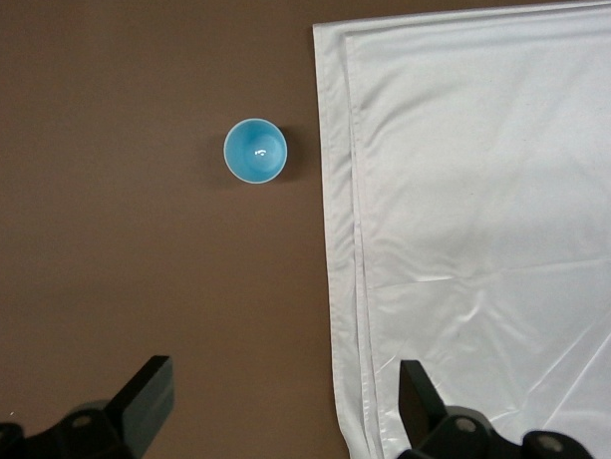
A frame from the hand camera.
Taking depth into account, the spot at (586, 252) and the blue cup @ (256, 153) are 50.1cm apart.
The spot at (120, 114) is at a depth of 54.2cm.
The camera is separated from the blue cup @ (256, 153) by 54.4cm.
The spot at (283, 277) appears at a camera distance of 57.4cm.
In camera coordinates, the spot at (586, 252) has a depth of 55.5cm.
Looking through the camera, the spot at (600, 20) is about 50.4cm away.
